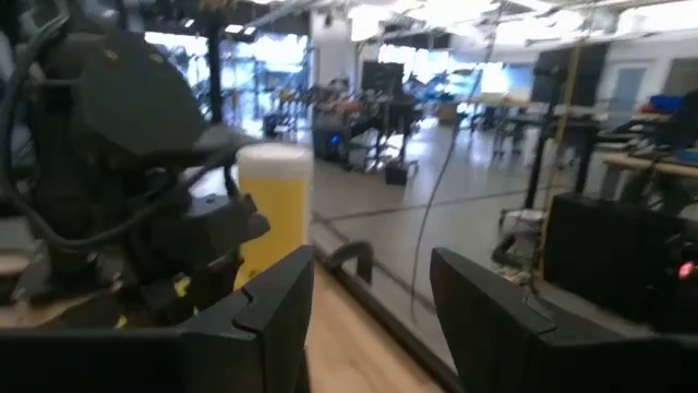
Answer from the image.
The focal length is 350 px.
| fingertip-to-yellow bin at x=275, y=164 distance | 0.39 m |
